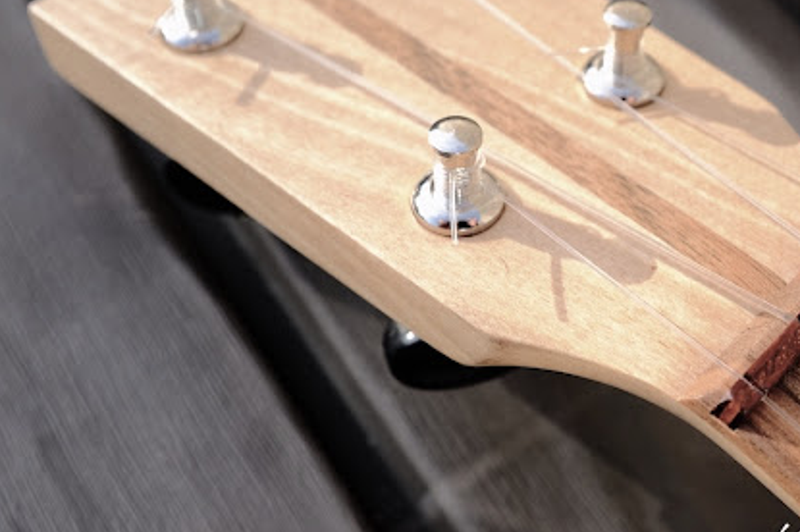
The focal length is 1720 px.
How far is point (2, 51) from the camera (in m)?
0.29
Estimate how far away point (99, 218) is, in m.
0.27
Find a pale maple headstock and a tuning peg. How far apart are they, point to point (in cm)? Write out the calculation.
Pale maple headstock: at (442, 72), depth ≈ 25.4 cm
Tuning peg: at (457, 182), depth ≈ 23.3 cm
Difference in the image plane ≈ 1.7 cm
Depth difference = 25.4 - 23.3 = 2.1 cm
Distance = √(difference in the image plane² + depth difference²) = √(1.7² + 2.1²) = 2.7 cm
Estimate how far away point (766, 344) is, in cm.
22.5
